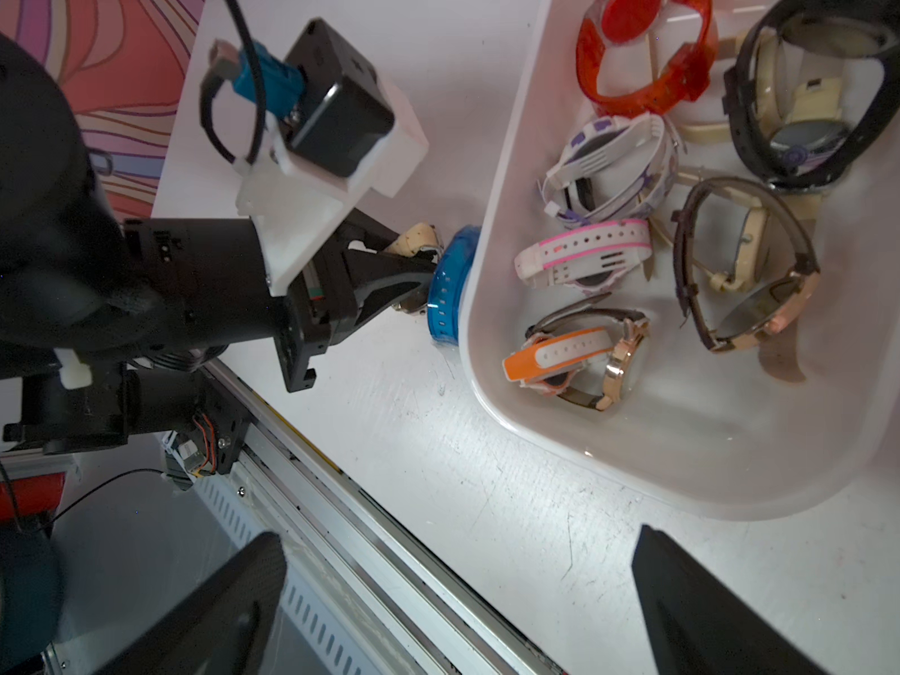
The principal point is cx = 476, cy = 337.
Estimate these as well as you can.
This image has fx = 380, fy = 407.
How far is the watch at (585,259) from the closed-fingertip point along each camera axis (x right, y down, z forward)? Report x, y, z in mm, measured from the fingertips. (63, -89, 105)
